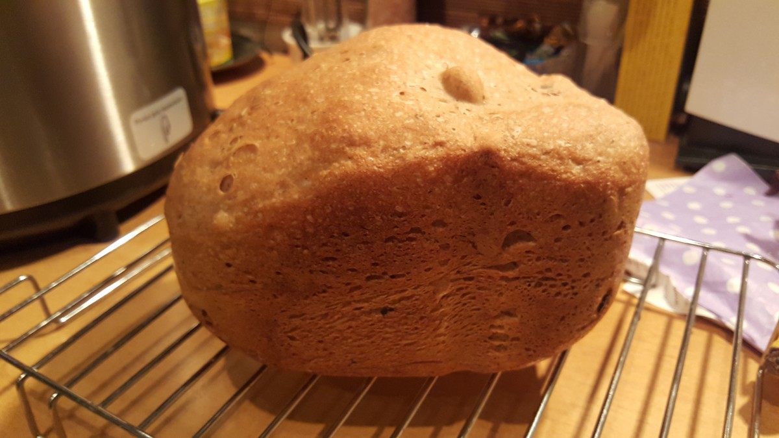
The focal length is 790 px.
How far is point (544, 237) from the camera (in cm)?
30.2
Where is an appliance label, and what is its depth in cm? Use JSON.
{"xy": [161, 124], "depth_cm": 43.6}
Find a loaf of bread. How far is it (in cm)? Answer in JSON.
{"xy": [408, 212], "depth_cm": 29.1}
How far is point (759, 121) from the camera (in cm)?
48.0
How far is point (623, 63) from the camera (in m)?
0.525
